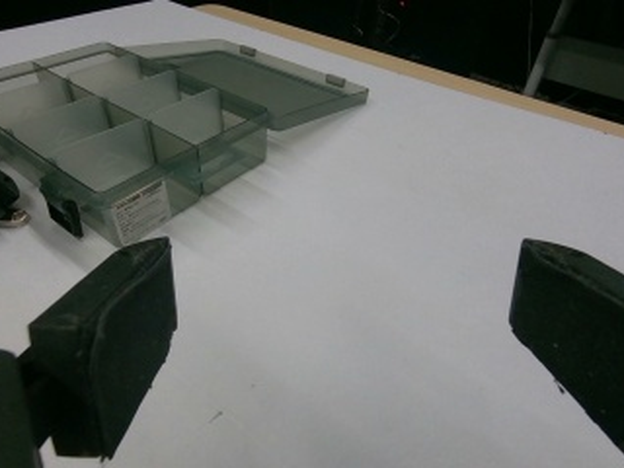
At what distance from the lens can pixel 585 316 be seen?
0.074 m

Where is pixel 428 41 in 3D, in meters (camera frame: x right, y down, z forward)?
(0.501, -0.830, 1.830)

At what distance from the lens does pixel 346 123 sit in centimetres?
36.1

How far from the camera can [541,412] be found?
0.181m

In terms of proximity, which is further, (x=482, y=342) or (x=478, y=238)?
(x=478, y=238)

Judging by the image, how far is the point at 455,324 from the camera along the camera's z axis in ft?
0.698

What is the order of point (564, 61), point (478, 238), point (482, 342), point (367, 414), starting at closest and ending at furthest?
point (367, 414) < point (482, 342) < point (478, 238) < point (564, 61)

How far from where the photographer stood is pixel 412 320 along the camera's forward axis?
0.213 metres

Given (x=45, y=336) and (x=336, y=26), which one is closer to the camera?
(x=45, y=336)

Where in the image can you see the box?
[116,127]

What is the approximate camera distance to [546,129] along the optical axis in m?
0.371

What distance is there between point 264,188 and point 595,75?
4.485ft

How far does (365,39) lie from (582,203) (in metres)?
1.720

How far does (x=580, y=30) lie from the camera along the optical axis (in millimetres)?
1575

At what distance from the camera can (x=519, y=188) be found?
0.994 feet

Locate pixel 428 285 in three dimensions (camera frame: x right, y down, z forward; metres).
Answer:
(0.063, 0.028, 0.231)

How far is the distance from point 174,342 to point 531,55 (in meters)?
1.910
